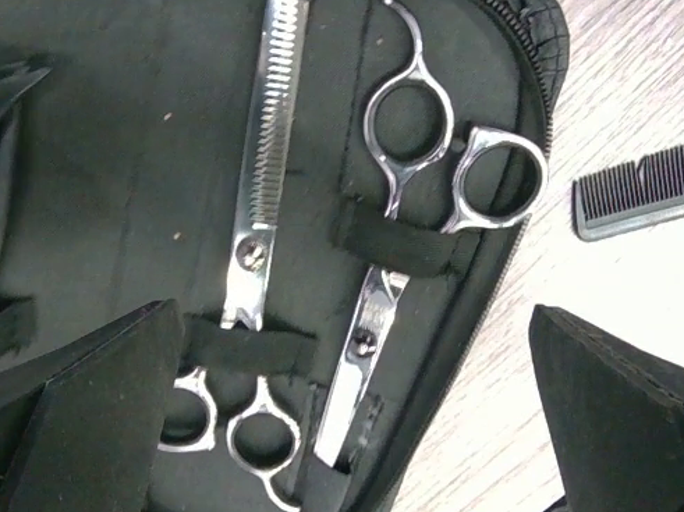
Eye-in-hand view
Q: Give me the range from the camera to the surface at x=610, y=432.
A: About 0.101 m
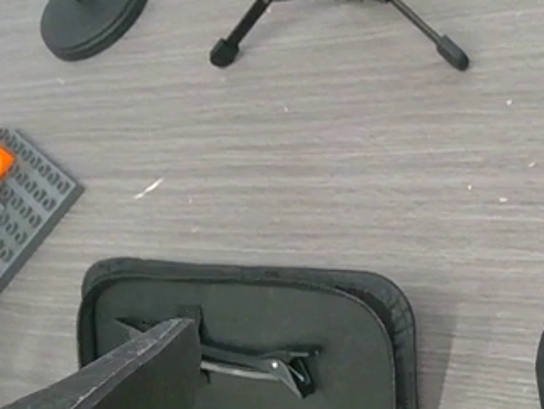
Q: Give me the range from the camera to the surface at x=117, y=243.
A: About 0.521 m
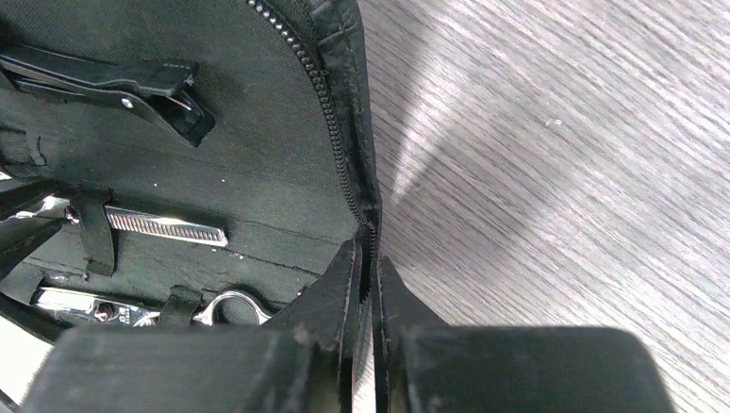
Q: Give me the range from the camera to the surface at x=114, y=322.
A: About 0.200 m
